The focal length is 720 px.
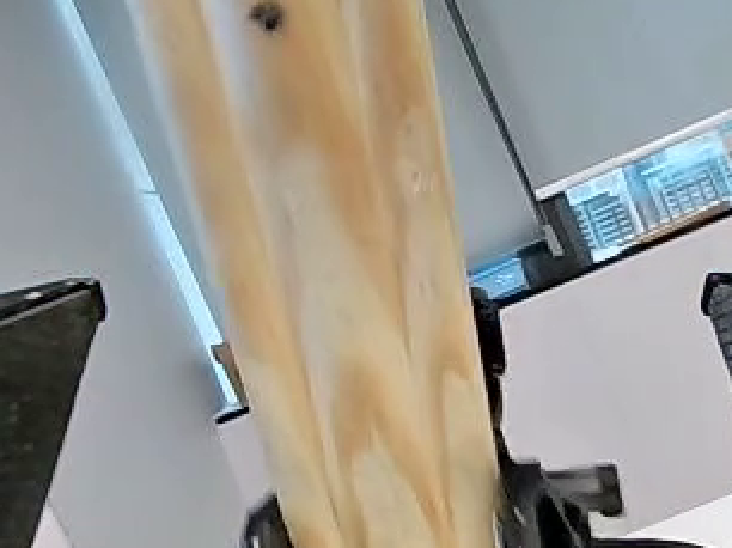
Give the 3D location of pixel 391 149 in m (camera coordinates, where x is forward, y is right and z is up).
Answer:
(0.111, 0.004, 0.019)

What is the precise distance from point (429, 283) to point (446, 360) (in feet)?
0.047

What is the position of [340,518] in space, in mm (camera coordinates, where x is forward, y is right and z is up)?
(132, -4, -44)

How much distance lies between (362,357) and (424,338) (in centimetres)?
1.1

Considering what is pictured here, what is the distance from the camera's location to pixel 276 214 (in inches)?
4.47

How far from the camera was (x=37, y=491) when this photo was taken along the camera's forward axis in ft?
0.270

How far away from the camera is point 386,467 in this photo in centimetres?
12.7

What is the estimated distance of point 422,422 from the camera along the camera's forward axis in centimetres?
12.5

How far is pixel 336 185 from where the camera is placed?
11.2cm

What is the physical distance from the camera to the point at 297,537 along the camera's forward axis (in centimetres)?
13.6

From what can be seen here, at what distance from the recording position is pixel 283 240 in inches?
4.52

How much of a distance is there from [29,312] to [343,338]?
0.050 metres

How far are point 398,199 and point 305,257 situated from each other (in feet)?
0.057

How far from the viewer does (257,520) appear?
14.5 cm

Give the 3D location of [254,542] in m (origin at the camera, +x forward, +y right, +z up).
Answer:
(0.142, -0.022, -0.052)

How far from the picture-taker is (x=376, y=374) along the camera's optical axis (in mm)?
122
